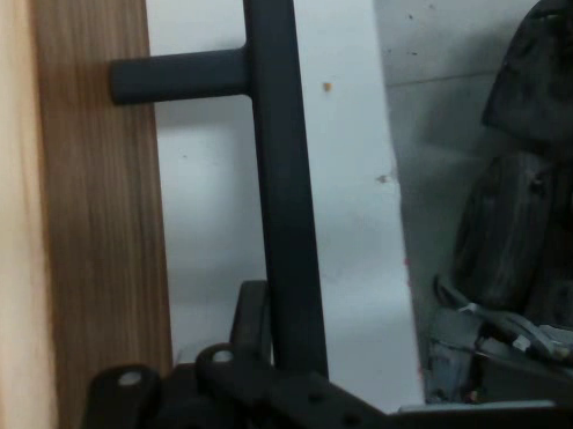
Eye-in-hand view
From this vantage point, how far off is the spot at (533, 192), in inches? 23.7 in
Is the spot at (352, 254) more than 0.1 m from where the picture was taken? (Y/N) Y
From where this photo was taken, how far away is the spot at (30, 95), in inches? 5.1 in
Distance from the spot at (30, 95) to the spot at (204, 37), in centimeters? 15.0 cm
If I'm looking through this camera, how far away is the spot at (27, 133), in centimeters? 12.9 cm
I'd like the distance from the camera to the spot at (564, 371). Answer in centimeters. 58.3 cm
